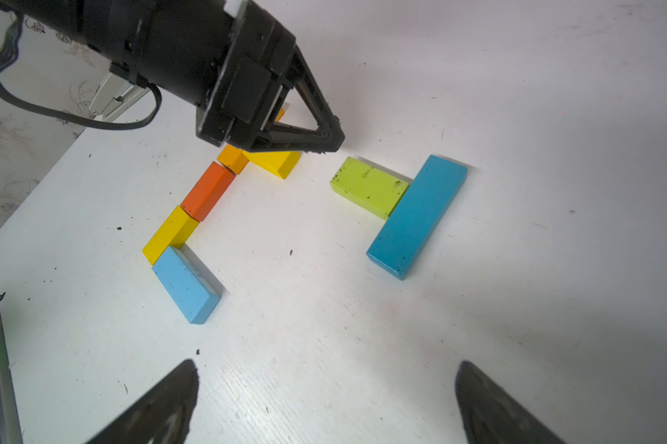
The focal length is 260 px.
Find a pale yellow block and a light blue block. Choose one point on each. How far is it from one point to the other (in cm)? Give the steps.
Pale yellow block: pixel (174, 232), depth: about 27.6 cm
Light blue block: pixel (414, 219), depth: about 18.7 cm
Offset across the image: about 22.5 cm
Depth offset = 27.6 - 18.7 = 8.9 cm
Distance = sqrt(offset across the image^2 + depth offset^2) = sqrt(22.5^2 + 8.9^2) = 24.2 cm
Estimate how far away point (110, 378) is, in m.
0.25
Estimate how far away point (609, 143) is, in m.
0.17
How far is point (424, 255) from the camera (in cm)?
18.8
